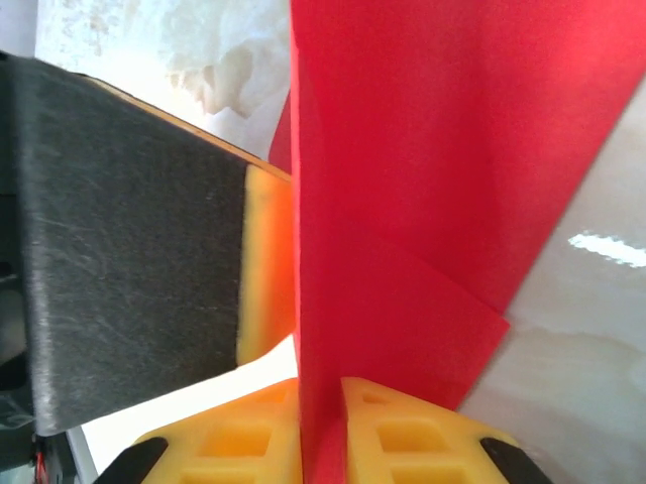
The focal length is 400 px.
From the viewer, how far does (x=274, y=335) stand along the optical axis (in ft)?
0.275

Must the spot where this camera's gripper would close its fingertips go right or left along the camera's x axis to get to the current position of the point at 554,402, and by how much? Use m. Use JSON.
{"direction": "right", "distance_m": 0.043}

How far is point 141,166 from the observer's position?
60 mm

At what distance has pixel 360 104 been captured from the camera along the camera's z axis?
0.094 meters

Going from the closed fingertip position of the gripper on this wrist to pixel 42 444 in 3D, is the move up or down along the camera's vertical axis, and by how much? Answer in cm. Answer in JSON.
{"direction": "down", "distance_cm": 14.8}

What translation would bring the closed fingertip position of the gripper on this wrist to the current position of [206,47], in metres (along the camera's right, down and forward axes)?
(-0.052, -0.123, 0.080)

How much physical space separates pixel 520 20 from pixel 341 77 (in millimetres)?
38

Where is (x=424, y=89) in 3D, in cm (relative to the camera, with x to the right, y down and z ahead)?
(2.2, -3.4, 8.6)

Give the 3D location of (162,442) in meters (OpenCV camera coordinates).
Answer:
(-0.026, 0.031, 0.063)

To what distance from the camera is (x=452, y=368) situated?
0.083 metres

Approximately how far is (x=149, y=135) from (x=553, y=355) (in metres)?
0.081

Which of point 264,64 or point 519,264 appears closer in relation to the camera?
point 519,264

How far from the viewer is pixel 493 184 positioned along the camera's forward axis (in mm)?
79

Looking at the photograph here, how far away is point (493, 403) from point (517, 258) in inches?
1.22

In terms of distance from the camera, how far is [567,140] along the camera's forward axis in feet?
0.233

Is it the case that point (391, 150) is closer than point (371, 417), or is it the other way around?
point (371, 417)

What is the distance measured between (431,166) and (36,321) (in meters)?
0.076

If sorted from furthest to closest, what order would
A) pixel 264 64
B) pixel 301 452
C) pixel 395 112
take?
pixel 264 64, pixel 395 112, pixel 301 452

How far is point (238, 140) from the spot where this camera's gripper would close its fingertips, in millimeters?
102

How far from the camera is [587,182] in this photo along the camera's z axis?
70 mm

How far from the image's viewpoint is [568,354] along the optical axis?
0.238ft

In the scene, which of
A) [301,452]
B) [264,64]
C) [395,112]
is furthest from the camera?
[264,64]

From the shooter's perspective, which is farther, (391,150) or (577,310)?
(391,150)

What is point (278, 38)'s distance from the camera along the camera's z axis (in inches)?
5.37

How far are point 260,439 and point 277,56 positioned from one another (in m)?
0.120

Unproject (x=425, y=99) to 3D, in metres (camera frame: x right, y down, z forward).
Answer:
(0.022, -0.032, 0.086)
